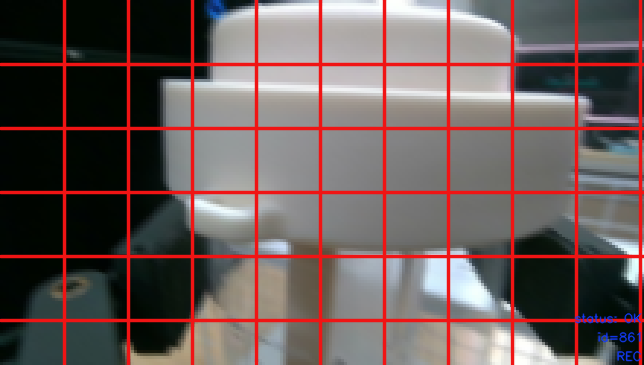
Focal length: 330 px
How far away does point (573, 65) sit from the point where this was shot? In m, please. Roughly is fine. Point (573, 65) sits about 1.6 metres away.
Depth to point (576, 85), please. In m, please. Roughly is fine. Estimated at 1.6 metres.
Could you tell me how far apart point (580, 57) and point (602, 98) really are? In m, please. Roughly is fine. Around 0.2 metres, point to point.
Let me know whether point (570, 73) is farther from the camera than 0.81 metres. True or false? True.
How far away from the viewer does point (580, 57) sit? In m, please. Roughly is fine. Around 1.5 metres.
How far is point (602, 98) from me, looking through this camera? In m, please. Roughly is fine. I'd say 1.5 metres.
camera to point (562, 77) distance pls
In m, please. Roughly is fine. Roughly 1.6 metres.
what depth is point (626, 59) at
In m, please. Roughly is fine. Point (626, 59) sits about 1.5 metres away.
